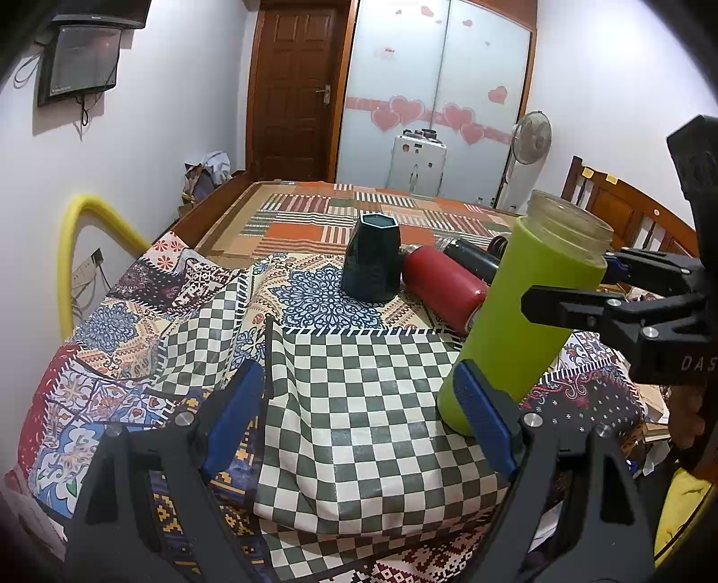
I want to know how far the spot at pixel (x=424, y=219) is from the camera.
Around 108.7 cm.
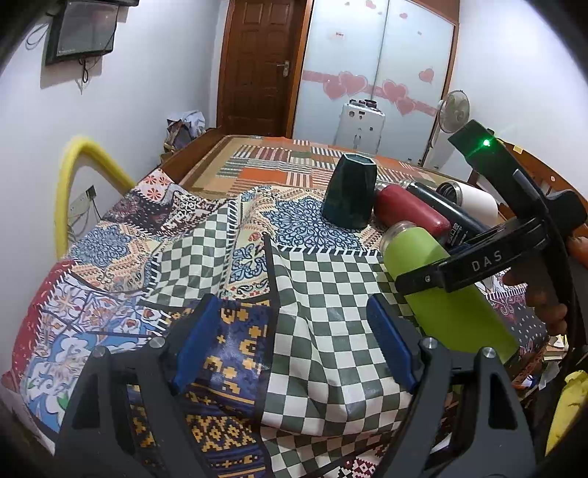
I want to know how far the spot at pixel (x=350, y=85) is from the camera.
Around 172.8 cm.
